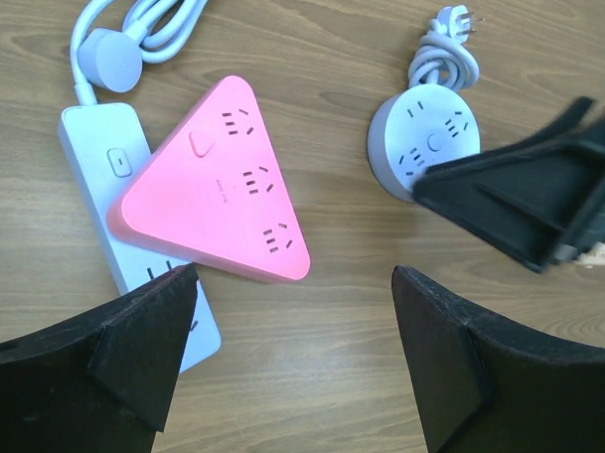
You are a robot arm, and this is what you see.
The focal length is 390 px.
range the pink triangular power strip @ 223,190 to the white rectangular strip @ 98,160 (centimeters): 7.4
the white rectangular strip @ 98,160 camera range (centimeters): 23.1
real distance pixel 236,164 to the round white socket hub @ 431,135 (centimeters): 17.1
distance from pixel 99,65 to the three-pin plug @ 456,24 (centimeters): 30.7
